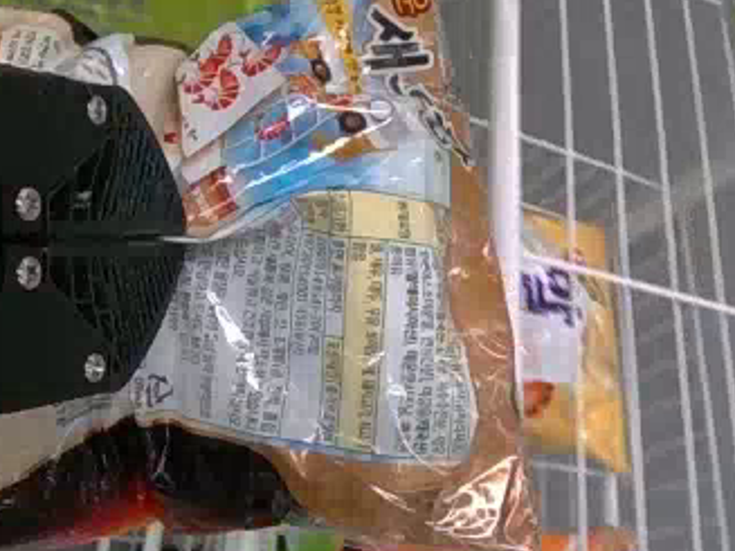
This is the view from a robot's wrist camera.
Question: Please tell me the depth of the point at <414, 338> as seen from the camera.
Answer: roughly 18.0 centimetres

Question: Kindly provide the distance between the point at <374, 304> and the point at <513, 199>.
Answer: roughly 14.3 centimetres

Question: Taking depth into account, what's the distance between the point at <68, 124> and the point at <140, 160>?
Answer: roughly 2.1 centimetres

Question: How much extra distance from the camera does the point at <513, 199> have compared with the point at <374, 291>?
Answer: roughly 12.8 centimetres

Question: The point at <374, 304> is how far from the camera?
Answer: roughly 18.1 centimetres

